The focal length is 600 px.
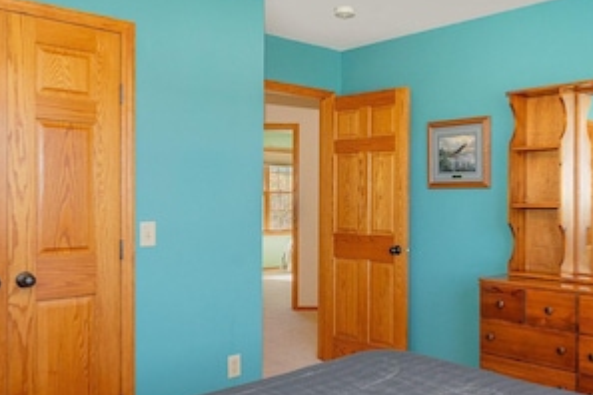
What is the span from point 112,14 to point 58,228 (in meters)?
1.10

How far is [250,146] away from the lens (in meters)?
3.76

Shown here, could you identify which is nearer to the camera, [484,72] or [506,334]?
[506,334]

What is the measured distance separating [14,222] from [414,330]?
2.67 m

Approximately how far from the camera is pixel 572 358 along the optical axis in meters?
2.96

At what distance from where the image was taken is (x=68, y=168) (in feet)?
10.4

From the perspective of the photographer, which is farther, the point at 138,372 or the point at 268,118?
the point at 268,118

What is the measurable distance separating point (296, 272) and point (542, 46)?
4539 millimetres

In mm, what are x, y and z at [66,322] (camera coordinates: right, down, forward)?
(-1069, 603, 3149)

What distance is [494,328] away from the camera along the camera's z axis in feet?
11.2

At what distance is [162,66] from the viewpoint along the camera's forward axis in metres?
3.44

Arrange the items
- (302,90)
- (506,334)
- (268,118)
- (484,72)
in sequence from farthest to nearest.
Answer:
(268,118), (302,90), (484,72), (506,334)

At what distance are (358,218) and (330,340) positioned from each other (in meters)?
1.04

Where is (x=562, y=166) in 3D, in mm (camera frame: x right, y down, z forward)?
(1561, -183, 3338)

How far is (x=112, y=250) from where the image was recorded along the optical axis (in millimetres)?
3275

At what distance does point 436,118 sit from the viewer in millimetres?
4292

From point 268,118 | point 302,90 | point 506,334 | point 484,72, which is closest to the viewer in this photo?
point 506,334

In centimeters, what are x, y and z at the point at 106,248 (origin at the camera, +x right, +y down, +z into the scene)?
(-92, 26, 326)

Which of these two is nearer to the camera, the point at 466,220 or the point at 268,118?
the point at 466,220

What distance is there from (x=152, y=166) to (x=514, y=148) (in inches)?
82.4

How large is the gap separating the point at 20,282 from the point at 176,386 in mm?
974

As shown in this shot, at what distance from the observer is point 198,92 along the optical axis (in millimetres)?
3559

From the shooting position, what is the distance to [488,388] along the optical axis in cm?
195
